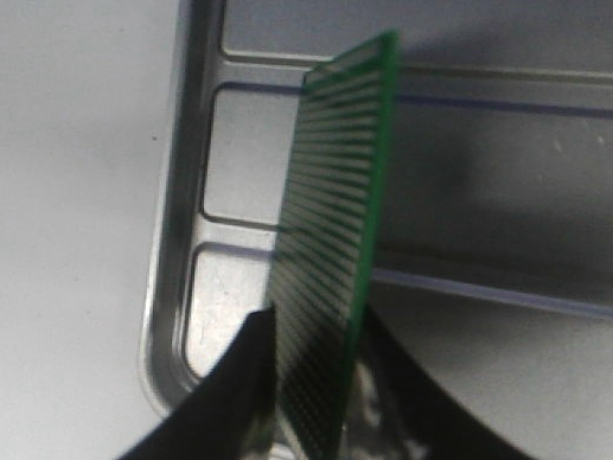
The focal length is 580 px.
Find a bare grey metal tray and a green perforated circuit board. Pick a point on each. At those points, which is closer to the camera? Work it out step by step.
Bare grey metal tray: at (529, 261), depth ~ 13.9 cm
Green perforated circuit board: at (318, 282), depth ~ 11.5 cm
Comparison: 11.5 < 13.9
Closer: green perforated circuit board
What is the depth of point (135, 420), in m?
0.172
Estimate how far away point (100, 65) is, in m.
0.177
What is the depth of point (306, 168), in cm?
13.8
